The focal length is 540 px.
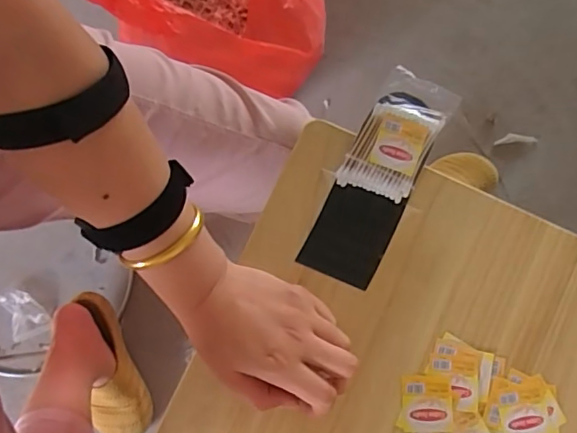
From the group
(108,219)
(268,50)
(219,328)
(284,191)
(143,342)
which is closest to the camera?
(108,219)

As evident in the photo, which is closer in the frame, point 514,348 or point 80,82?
point 80,82

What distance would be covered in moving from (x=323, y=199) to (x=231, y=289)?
0.114 meters

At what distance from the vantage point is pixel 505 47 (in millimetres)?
996

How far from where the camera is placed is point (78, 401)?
692mm

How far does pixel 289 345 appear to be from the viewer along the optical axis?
38.3cm

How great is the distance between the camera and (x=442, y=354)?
428mm

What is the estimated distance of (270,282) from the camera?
417 mm

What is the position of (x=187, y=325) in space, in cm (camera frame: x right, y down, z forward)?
(-7.4, 8.1, 40.0)

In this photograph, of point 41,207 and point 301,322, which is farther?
point 41,207

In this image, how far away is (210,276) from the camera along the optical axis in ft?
1.291

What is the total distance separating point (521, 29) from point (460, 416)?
2.710ft

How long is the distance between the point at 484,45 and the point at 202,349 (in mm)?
845

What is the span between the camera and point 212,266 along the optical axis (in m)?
0.394

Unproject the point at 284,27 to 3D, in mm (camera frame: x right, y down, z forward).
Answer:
(-5, -267, 769)

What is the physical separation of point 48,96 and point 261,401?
0.256 meters

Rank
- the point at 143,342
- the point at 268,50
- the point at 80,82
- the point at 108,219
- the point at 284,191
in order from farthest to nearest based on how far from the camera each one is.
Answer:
the point at 143,342 > the point at 268,50 > the point at 284,191 > the point at 108,219 > the point at 80,82

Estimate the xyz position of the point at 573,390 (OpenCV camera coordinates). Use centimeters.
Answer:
(22.9, 13.9, 42.2)

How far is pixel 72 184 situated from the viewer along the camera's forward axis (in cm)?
32.3

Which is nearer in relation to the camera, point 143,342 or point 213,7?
point 213,7

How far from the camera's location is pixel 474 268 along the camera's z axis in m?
0.440

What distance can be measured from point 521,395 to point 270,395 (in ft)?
0.655

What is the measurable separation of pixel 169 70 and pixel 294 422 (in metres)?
0.325
